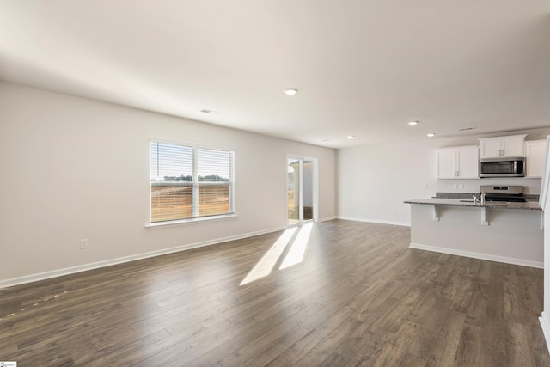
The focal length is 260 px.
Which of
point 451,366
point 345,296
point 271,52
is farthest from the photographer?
point 345,296

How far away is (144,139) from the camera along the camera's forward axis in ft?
14.5

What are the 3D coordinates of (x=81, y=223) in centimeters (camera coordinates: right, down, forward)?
(-283, 58, 376)

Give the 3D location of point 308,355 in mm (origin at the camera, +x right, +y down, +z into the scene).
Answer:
(249, 1294, 1935)

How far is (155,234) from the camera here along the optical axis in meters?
4.55

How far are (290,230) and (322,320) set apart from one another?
445 cm

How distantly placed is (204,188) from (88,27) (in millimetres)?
3552

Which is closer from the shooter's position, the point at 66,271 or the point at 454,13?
the point at 454,13

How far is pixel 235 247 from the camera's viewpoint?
200 inches

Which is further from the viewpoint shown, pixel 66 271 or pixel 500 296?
pixel 66 271

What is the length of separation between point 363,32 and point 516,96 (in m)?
3.12

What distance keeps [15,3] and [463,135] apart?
27.0 feet

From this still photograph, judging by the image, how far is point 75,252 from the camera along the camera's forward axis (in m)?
3.71

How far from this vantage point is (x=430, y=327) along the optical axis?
7.61ft

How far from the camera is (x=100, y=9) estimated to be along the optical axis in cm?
186

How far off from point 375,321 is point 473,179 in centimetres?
603

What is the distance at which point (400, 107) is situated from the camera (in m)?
4.23

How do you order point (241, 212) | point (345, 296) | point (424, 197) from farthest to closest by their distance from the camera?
1. point (424, 197)
2. point (241, 212)
3. point (345, 296)

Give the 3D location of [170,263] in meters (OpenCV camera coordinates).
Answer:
(-1.67, 1.28, 4.12)

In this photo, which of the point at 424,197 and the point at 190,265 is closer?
the point at 190,265

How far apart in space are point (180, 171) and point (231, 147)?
1.30m

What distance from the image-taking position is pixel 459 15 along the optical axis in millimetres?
1913

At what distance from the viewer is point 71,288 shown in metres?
3.16
